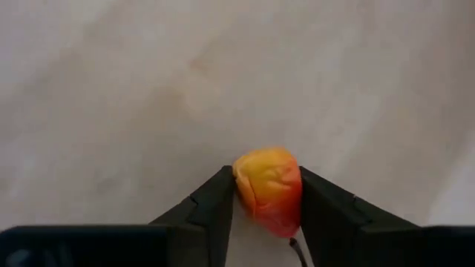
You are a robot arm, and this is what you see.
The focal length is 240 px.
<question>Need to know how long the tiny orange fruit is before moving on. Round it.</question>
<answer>4 cm</answer>
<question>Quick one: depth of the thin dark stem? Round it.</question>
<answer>11 cm</answer>
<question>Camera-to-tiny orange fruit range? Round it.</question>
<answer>9 cm</answer>
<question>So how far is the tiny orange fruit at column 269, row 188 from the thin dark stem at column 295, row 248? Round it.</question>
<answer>4 cm</answer>
